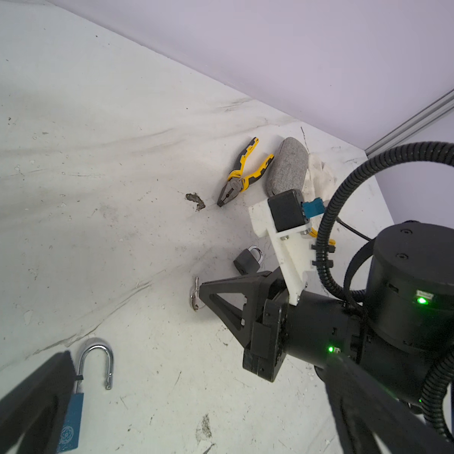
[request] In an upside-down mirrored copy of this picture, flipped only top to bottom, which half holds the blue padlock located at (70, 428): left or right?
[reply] left
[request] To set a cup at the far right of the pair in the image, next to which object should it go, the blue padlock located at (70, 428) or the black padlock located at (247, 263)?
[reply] the black padlock
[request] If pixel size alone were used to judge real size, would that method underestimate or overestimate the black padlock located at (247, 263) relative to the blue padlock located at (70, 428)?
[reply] underestimate
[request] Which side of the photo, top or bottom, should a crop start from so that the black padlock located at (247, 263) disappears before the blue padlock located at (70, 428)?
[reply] top
